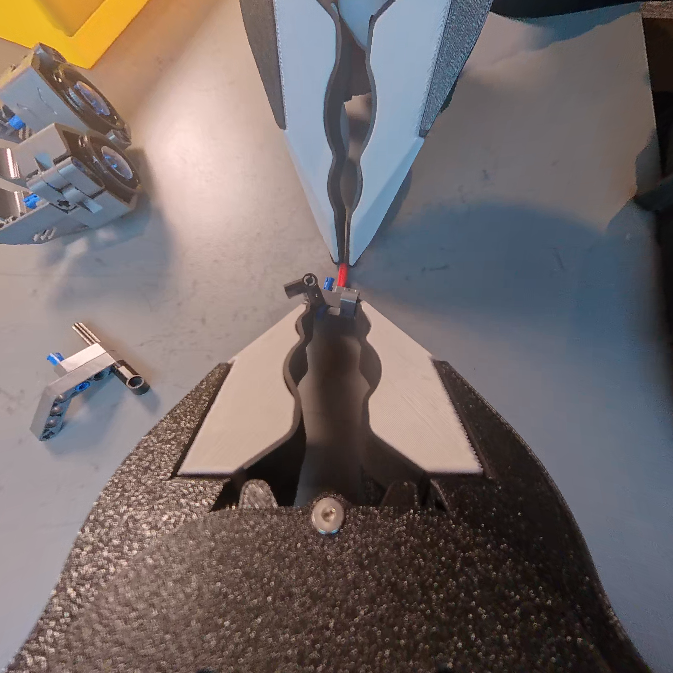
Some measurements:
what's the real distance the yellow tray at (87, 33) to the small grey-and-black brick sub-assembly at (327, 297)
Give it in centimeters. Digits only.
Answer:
24
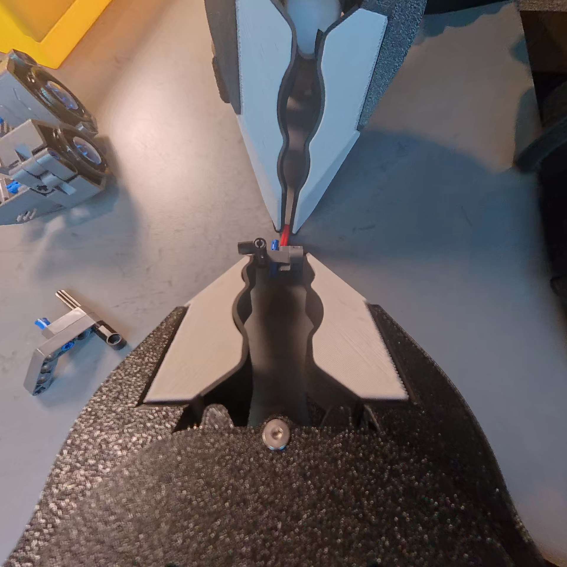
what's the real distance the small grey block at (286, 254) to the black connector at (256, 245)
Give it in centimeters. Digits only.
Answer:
2
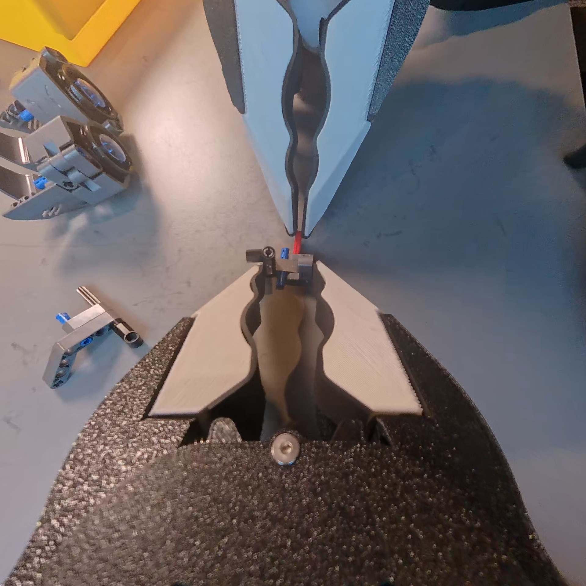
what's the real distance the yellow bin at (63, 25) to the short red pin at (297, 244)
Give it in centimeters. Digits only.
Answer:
22
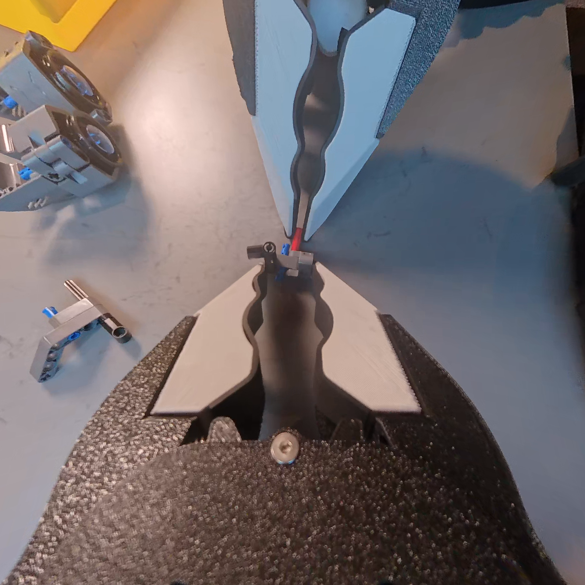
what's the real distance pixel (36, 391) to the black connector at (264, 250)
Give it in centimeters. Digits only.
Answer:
15
